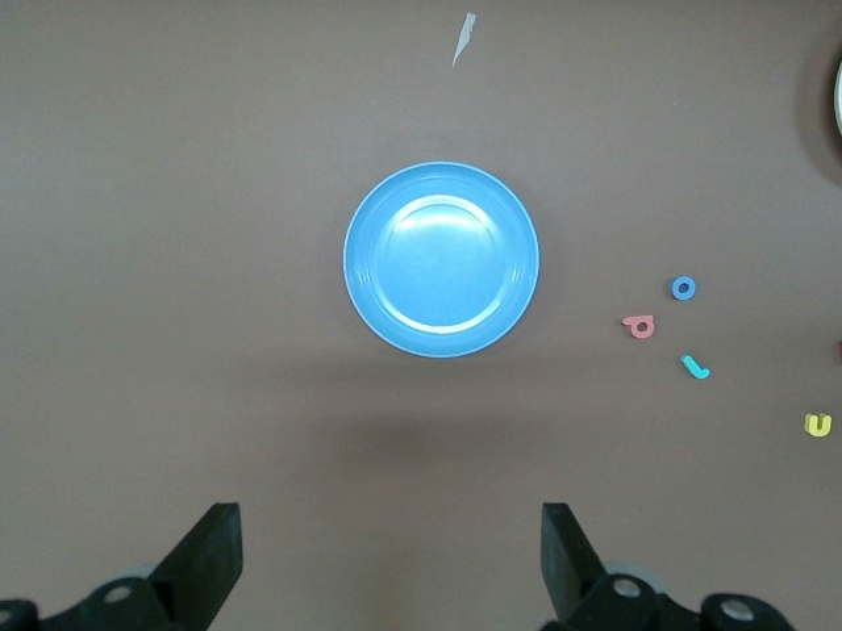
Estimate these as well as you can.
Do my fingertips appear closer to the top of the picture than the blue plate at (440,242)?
no
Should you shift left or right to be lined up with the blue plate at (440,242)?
right
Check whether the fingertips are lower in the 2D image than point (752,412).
yes
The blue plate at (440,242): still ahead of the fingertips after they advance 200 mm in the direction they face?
yes
